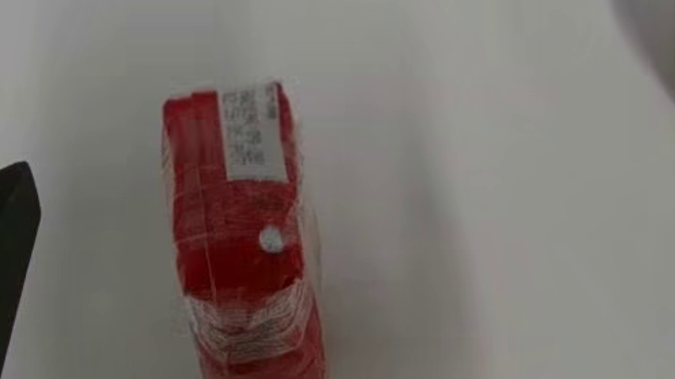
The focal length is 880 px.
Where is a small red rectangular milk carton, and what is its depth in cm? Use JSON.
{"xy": [230, 147], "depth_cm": 18.3}
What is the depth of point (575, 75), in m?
0.297
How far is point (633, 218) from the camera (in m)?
0.272
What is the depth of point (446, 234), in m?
0.271
